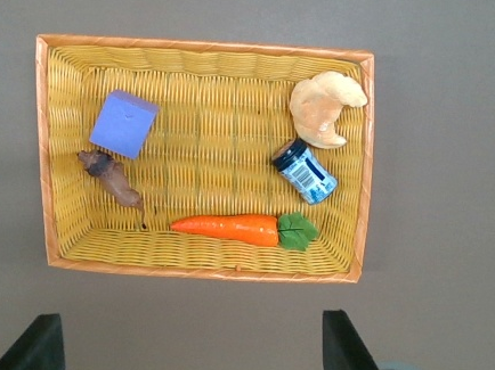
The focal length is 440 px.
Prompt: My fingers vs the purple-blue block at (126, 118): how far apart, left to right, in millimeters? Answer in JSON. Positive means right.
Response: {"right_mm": -99}

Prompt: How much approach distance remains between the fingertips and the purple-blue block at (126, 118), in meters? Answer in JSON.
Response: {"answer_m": 0.358}

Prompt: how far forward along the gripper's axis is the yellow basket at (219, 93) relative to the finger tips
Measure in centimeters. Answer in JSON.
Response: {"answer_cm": 41.3}

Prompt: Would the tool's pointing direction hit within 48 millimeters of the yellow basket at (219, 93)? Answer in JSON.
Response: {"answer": false}

